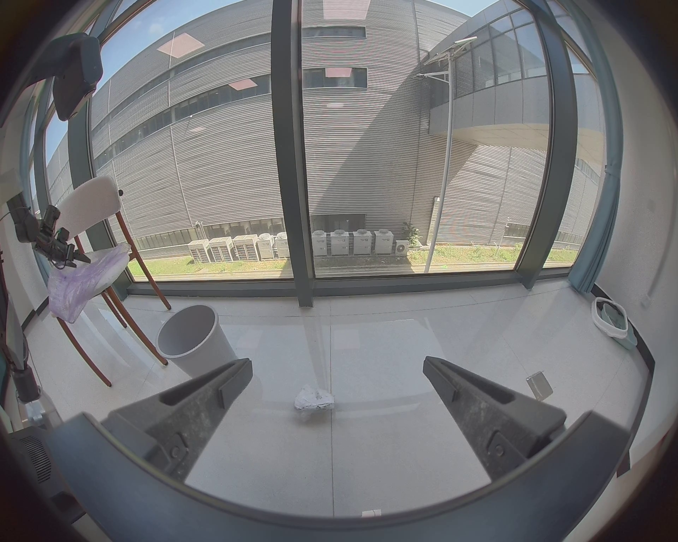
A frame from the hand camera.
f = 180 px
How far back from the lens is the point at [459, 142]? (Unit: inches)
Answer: Approximately 23.8 in
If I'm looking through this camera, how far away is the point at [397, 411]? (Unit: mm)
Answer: Approximately 453 mm
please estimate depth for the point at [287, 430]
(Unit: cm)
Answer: Approximately 41.3 cm
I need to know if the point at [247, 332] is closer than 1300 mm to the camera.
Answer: Yes
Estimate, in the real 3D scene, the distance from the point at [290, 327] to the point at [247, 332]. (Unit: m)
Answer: Approximately 0.191 m
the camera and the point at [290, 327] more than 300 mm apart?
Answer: Yes
